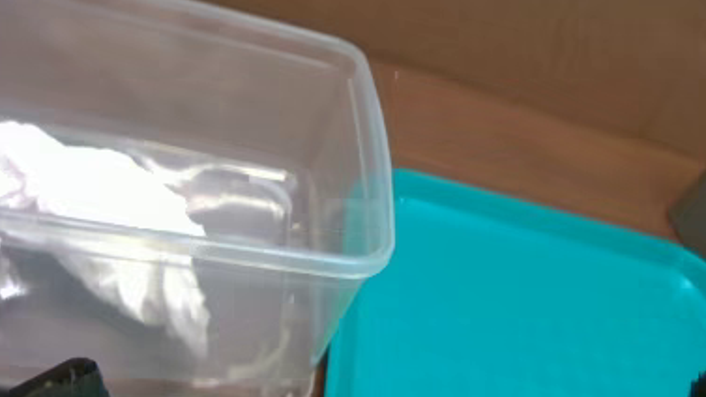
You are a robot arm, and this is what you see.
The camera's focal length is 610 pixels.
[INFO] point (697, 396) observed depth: 9.1 cm
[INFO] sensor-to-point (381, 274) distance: 37.0 cm
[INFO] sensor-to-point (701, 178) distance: 50.8 cm
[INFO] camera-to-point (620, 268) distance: 44.5 cm
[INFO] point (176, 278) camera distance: 22.7 cm
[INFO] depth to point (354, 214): 28.3 cm
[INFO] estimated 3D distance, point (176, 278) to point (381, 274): 16.5 cm
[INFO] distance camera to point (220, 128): 39.6 cm
